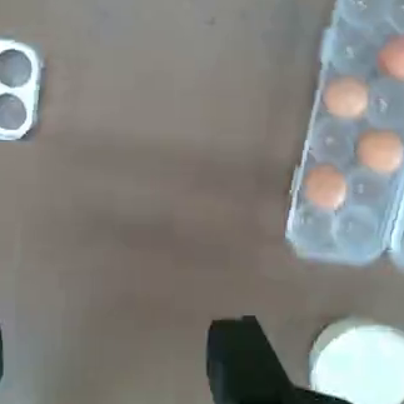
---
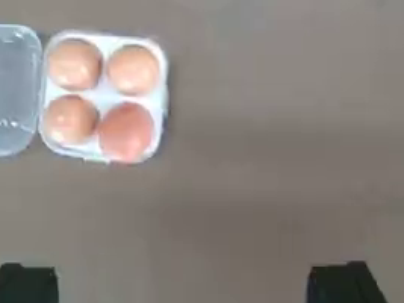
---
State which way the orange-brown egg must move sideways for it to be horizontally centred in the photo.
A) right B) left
A
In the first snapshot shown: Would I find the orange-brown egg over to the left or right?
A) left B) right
B
